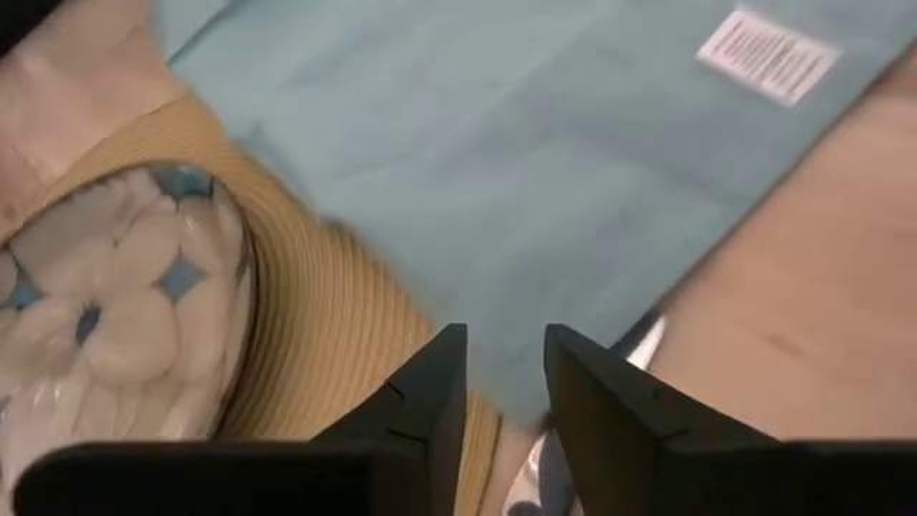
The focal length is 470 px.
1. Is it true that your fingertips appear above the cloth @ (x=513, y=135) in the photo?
No.
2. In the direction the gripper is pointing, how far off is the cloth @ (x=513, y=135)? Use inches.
~4.8 inches.
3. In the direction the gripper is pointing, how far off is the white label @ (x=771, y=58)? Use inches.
~4.2 inches.
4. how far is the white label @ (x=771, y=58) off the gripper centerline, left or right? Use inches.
4.5 inches to the right.
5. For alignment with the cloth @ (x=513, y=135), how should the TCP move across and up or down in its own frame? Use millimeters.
13 millimeters to the right, 36 millimeters up.
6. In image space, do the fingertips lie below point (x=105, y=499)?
No.
